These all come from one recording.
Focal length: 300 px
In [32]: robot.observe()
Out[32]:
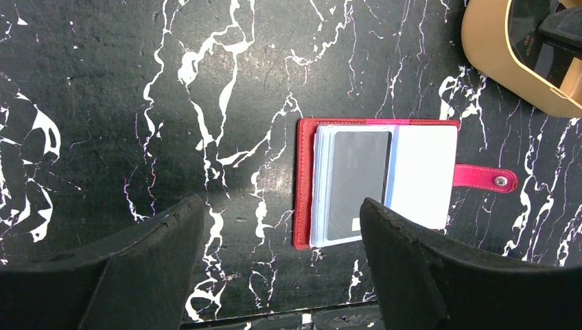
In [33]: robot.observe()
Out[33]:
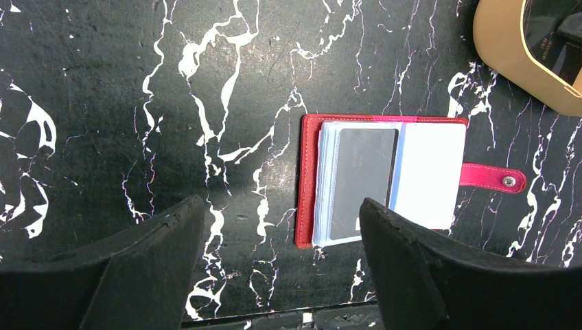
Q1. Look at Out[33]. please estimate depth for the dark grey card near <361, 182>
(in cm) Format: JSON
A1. {"answer_cm": 22.6}

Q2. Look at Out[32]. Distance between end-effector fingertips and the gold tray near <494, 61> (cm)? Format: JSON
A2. {"answer_cm": 21.1}

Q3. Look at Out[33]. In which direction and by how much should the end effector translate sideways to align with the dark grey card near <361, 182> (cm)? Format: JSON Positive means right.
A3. {"right_cm": 6.0}

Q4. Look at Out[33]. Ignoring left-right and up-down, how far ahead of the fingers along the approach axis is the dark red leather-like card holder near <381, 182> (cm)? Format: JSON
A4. {"answer_cm": 5.8}

